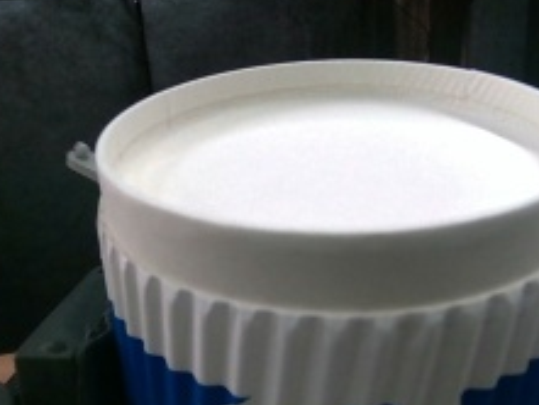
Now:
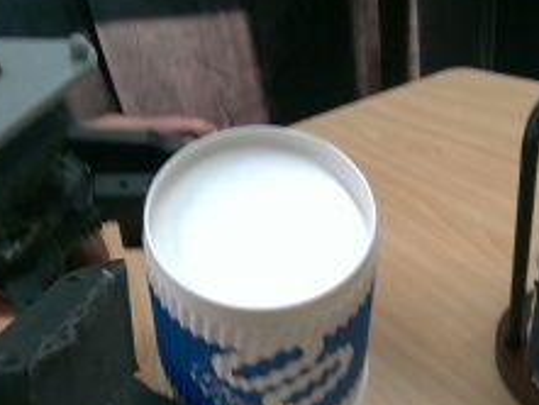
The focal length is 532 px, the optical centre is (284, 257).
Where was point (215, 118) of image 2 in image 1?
hidden
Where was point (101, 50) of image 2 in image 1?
hidden
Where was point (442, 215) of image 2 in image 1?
out of view
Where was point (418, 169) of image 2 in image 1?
hidden
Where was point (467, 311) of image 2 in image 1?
out of view
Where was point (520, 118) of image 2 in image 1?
out of view
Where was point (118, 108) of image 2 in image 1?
hidden
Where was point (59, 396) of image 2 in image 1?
on the gripper
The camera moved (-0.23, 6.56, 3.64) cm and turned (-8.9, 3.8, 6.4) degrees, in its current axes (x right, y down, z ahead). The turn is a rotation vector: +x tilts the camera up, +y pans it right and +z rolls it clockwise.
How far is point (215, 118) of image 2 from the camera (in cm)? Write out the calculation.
In image 1: hidden, so can't triangulate
Depth ≈ 131.8 cm
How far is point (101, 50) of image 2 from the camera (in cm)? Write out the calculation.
In image 1: hidden, so can't triangulate
Depth ≈ 113.7 cm
